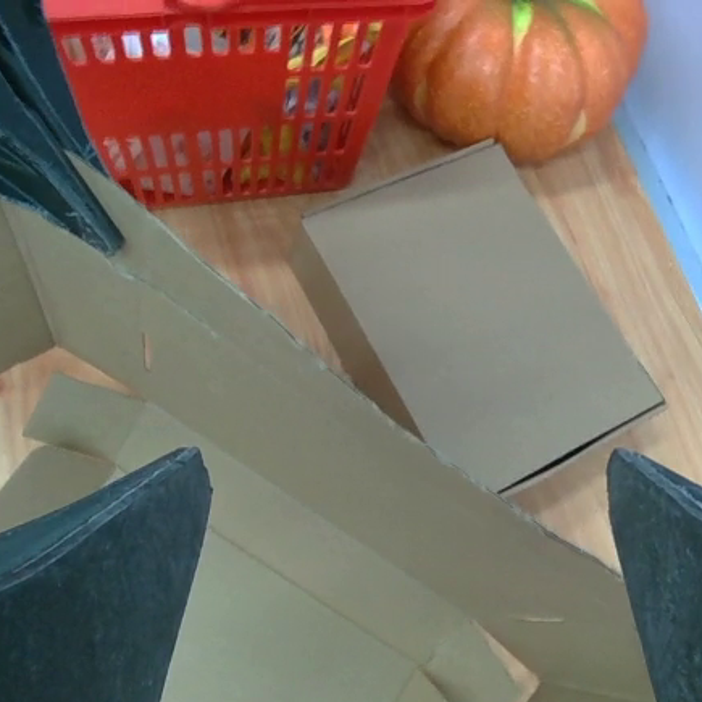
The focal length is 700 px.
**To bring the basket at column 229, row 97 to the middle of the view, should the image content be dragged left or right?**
right

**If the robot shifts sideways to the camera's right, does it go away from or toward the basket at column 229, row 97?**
away from

